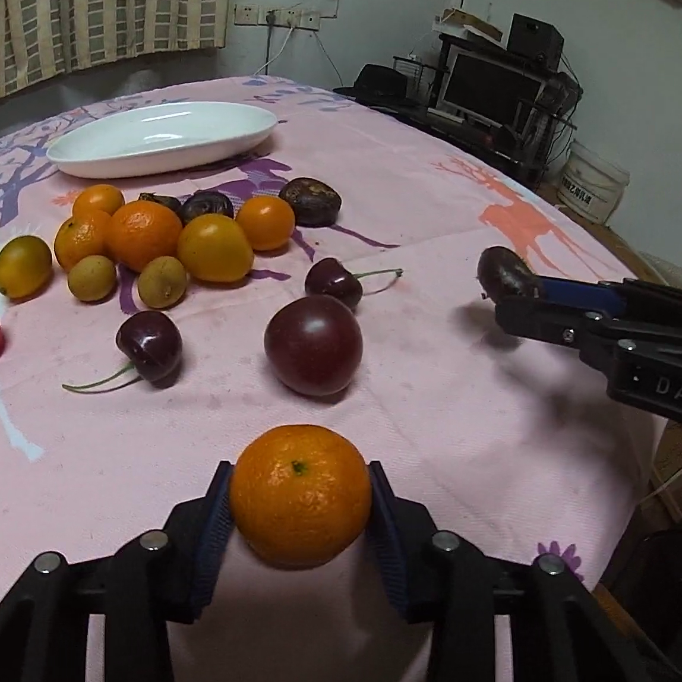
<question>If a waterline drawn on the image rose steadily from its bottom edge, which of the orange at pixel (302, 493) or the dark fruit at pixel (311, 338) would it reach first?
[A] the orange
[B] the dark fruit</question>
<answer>[A]</answer>
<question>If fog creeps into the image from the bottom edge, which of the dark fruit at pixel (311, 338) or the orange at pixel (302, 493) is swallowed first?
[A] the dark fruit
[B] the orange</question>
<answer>[B]</answer>
